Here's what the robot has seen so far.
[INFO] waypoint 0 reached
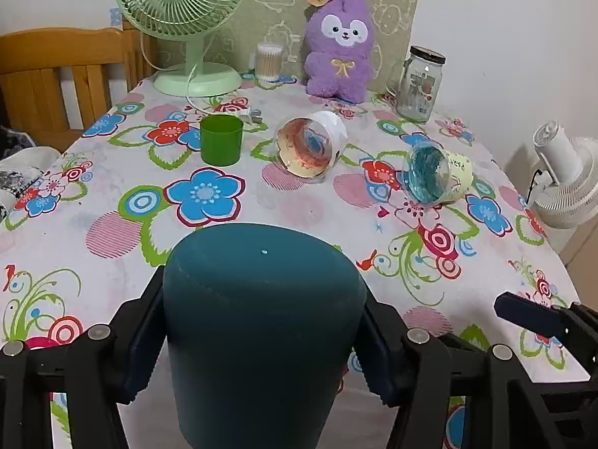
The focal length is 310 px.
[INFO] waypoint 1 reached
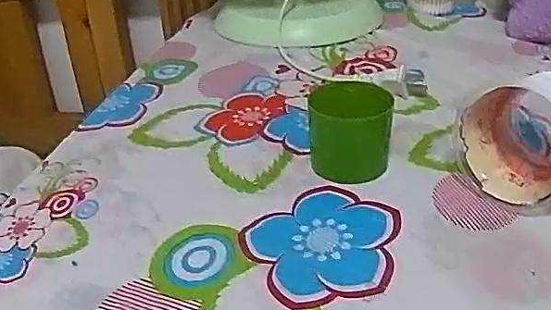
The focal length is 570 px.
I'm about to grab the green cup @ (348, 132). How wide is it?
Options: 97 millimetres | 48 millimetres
48 millimetres
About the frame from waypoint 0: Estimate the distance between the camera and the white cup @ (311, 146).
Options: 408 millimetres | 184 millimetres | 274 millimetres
408 millimetres
